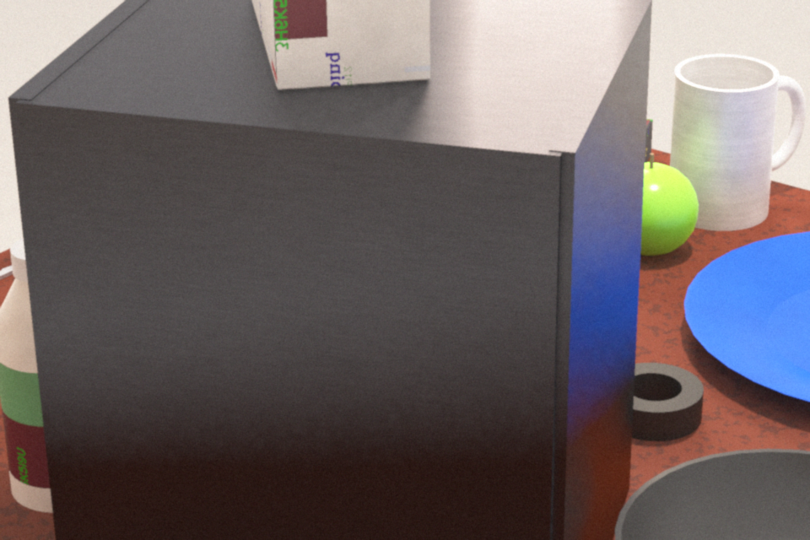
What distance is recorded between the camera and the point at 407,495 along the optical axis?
87.8 cm

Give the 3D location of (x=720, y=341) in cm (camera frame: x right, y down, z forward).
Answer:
(18.7, 4.2, 118.9)

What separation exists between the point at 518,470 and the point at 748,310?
16.55 inches

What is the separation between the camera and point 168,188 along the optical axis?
84.1cm

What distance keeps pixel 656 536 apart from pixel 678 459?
11.6 centimetres

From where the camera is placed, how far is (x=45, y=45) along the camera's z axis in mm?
3988

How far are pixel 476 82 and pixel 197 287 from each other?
14.9cm

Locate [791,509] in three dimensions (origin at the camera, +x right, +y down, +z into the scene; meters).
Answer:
(0.197, 0.122, 1.019)

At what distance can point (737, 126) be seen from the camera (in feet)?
4.344

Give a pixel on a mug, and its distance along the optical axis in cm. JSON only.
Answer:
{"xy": [731, 136], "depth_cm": 132.7}

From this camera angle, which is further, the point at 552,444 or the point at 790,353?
the point at 790,353

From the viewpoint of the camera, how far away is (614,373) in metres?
0.968

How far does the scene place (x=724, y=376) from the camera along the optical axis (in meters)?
1.181

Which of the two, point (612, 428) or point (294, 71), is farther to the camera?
point (612, 428)

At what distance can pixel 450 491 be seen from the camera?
87.0cm

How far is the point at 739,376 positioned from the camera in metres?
1.181

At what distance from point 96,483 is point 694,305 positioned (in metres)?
0.449

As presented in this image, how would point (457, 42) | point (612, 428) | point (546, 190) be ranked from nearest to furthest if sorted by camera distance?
1. point (546, 190)
2. point (457, 42)
3. point (612, 428)
